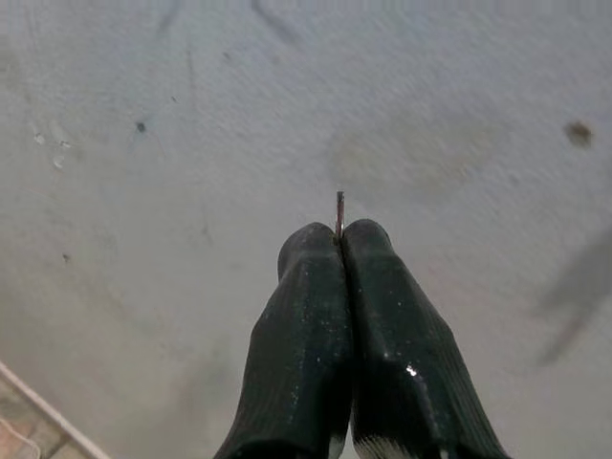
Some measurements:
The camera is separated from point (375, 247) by 8 centimetres.
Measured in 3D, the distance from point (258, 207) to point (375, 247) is 17 centimetres.
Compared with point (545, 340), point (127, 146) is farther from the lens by 11 centimetres.
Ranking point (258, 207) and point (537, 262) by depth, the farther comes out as point (258, 207).
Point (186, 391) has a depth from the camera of 43 centimetres.
